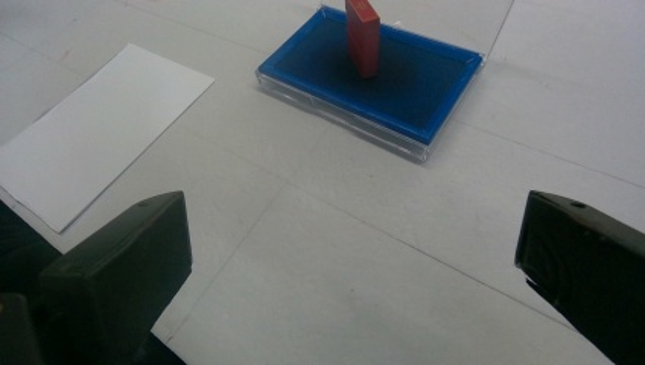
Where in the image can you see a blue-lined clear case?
(426, 92)

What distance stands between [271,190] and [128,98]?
0.501 feet

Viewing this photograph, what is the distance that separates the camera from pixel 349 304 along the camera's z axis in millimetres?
165

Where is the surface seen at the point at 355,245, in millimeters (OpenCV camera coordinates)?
(19, 34, 180)

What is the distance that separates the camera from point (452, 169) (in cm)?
19.7

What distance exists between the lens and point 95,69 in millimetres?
286

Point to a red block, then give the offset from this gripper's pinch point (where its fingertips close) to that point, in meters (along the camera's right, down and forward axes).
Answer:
[364, 35], offset (0.016, -0.095, 0.082)

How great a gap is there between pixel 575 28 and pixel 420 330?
252mm

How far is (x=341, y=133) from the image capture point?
0.720 ft

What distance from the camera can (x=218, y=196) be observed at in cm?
20.5

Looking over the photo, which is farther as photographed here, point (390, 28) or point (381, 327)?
point (390, 28)

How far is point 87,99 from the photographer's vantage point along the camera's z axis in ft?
0.870

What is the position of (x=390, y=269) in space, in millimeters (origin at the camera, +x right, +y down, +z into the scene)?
(36, 45, 172)

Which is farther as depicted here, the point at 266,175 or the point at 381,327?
the point at 266,175

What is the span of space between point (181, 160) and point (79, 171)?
0.074m

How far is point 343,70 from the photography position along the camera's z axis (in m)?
0.227

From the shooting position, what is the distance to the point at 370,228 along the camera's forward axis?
0.184 meters

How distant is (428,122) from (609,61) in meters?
0.146

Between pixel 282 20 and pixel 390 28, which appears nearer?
pixel 390 28
